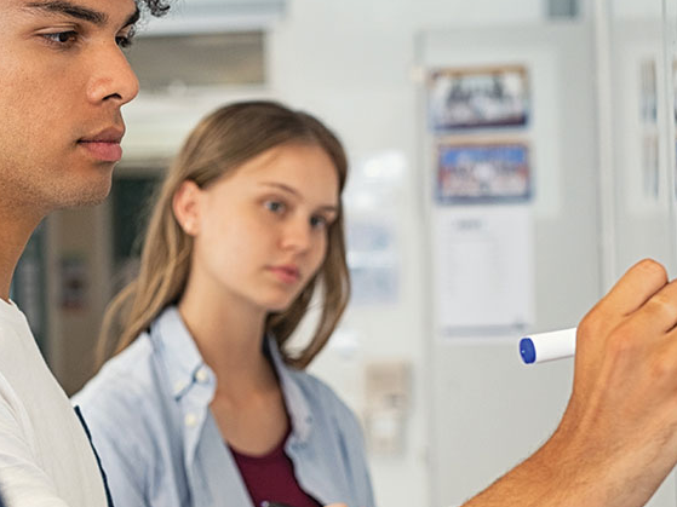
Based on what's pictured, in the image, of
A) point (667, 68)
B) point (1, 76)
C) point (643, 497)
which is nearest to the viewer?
point (643, 497)

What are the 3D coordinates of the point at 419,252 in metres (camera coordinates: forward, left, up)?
(4.29, -0.25, 0.00)

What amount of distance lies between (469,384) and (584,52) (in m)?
0.97

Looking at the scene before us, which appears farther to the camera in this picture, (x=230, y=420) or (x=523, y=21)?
(x=523, y=21)

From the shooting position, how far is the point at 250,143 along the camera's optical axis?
2.31 m

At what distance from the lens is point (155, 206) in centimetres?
242

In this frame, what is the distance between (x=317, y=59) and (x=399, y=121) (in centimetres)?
36

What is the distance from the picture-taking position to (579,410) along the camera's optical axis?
96 cm

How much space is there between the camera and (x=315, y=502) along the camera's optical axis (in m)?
2.13

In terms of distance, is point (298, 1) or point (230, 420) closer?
point (230, 420)

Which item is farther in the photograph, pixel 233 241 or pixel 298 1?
pixel 298 1

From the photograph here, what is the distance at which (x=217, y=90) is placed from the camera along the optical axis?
5016 millimetres

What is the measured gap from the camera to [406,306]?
4834 millimetres

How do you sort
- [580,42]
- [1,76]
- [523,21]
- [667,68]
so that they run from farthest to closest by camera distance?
1. [523,21]
2. [580,42]
3. [667,68]
4. [1,76]

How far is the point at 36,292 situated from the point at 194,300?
3.17m

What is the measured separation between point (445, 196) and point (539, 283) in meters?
0.35

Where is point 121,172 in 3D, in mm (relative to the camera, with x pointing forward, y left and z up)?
(5307, 838, 315)

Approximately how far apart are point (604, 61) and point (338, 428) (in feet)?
4.39

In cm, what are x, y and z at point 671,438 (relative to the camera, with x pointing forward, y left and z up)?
(94, -22, -12)

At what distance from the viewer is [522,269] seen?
3.90 metres

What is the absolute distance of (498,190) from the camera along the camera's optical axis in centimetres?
392

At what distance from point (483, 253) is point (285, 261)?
1717 mm

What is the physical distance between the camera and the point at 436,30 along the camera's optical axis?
12.8 ft
